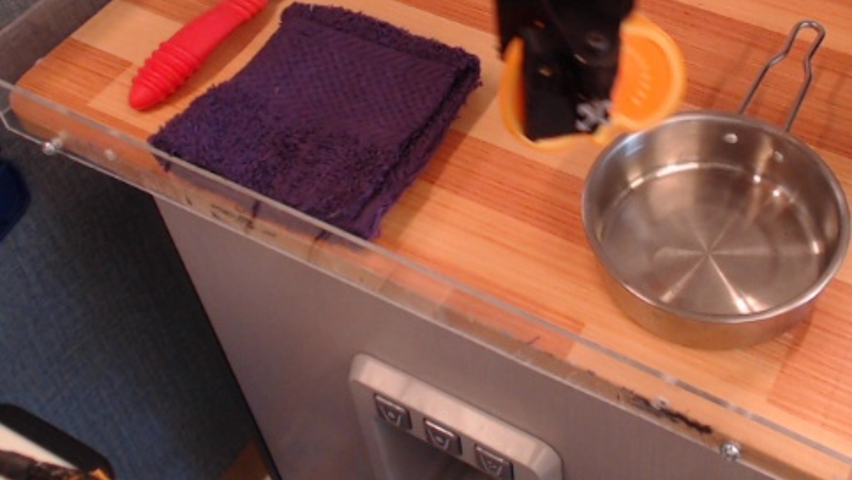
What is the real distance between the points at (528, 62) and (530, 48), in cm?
0.8
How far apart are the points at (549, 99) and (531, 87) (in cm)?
1.6
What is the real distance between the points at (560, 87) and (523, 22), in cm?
5.7
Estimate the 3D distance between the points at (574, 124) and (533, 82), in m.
0.036
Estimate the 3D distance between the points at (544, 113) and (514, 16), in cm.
5.1
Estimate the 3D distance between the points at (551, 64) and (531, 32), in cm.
1.1
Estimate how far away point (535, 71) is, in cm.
32.1
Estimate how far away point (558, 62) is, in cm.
31.9
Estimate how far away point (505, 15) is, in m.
0.373
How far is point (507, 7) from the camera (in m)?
0.371
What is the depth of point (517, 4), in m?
0.371
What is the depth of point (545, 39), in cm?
31.7
